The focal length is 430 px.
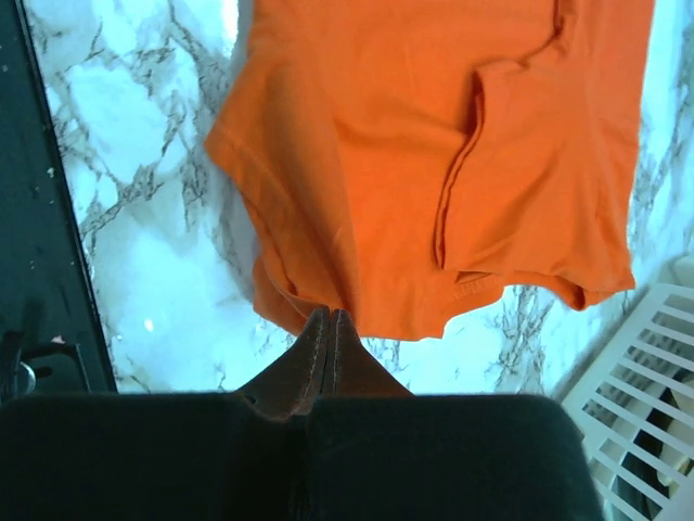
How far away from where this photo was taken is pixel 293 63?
0.734 ft

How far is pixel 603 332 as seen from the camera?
445mm

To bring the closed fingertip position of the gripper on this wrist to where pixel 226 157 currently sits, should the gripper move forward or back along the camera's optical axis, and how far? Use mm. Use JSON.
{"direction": "forward", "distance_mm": 82}

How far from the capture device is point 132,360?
0.257m

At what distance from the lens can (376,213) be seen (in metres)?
0.292

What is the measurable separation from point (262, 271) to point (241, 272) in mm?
17

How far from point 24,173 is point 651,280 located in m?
0.546

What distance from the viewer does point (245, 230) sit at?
0.261 meters

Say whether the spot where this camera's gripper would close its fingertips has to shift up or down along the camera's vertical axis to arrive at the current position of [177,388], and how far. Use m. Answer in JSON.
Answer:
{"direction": "down", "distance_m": 0.061}

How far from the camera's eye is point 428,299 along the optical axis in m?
0.322

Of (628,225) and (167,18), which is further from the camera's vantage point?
(628,225)

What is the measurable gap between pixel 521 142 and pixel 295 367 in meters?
0.278

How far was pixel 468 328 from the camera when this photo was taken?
0.363 m

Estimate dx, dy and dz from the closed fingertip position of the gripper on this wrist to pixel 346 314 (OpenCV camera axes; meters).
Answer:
(0.005, -0.003, -0.009)

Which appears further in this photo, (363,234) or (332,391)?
(363,234)

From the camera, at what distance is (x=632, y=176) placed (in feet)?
1.231

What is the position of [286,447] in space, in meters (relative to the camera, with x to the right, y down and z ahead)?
(-0.007, 0.021, 0.049)

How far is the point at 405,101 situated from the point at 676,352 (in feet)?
1.139

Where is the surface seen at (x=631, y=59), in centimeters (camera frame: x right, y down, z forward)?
(22.4, -16.2, 33.4)

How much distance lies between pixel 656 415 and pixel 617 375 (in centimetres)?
5.2

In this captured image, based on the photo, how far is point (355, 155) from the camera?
0.894 ft

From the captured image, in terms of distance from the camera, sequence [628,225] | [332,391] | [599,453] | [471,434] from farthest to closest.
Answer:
[628,225], [599,453], [332,391], [471,434]

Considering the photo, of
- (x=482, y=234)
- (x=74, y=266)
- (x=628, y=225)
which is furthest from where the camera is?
(x=628, y=225)

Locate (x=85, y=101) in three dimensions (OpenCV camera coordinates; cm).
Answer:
(-13.2, -8.0, 20.9)

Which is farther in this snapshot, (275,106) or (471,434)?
(275,106)

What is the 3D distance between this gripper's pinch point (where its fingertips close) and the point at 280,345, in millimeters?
156

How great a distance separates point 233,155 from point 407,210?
12.7 centimetres
